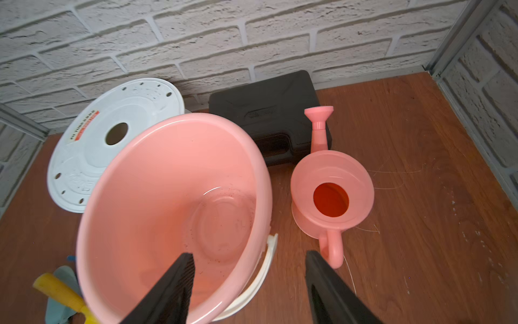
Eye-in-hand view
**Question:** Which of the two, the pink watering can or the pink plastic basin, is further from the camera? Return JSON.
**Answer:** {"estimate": "pink plastic basin"}

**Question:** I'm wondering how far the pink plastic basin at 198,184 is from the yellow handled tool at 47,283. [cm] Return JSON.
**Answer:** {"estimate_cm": 33.4}

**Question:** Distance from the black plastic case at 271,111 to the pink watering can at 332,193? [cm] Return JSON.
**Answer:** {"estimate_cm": 20.1}

